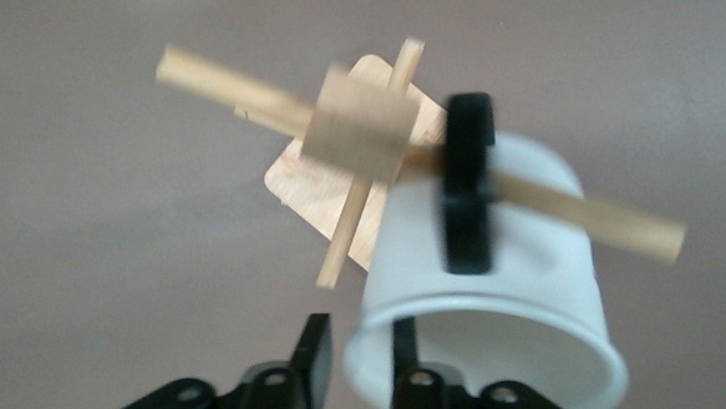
To line the gripper up with the peg located at [599, 220], it should move 2.8 inches to the right and 2.0 inches up.
The z-distance from the camera to the peg located at [599, 220] is 5.4 inches.
